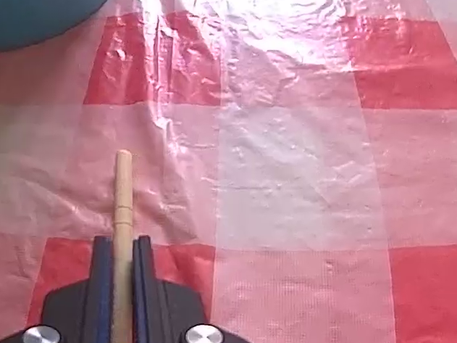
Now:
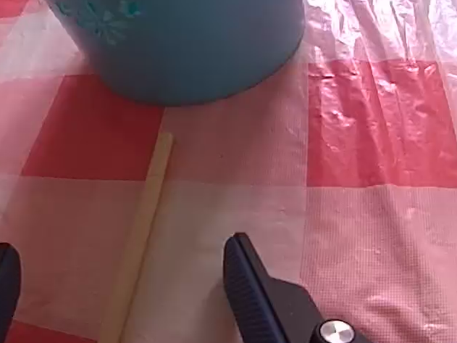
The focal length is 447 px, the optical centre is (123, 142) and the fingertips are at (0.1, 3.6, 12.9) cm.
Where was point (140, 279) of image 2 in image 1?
out of view
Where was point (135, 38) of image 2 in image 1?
out of view
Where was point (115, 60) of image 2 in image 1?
out of view
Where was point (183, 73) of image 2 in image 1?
[1, 24]
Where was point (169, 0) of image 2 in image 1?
out of view
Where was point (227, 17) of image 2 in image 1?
out of view
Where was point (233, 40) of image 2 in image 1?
out of view
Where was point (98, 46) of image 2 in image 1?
out of view
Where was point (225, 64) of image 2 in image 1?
[33, 16]
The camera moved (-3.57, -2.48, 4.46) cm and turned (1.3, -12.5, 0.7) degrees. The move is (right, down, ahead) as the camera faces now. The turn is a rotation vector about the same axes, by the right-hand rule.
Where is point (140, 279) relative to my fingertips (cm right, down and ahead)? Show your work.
Same point in image 1: out of view, so can't triangulate
Depth by eye ≈ 13.3 cm
Right of the camera = (x − centre x) × depth ÷ focal length = (140 − 123) × 13.3 ÷ 447 = 0.5 cm
Down from the camera = (y − centre y) × depth ÷ focal length = (279 − 142) × 13.3 ÷ 447 = 4.1 cm
Offset = (right, down, depth) − fingertips = (0.5, 4.1, 13.3) − (0.1, 3.6, 12.9) = (0.4, 0.5, 0.4) cm
Between the fingers? yes
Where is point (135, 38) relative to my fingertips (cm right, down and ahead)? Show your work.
Same point in image 1: out of view, so can't triangulate
Depth by eye ≈ 14.7 cm
Right of the camera = (x − centre x) × depth ÷ focal length = (135 − 123) × 14.7 ÷ 447 = 0.4 cm
Down from the camera = (y − centre y) × depth ÷ focal length = (38 − 142) × 14.7 ÷ 447 = -3.4 cm
Offset = (right, down, depth) − fingertips = (0.4, -3.4, 14.7) − (0.1, 3.6, 12.9) = (0.3, -7.0, 1.8) cm
Between the fingers? no
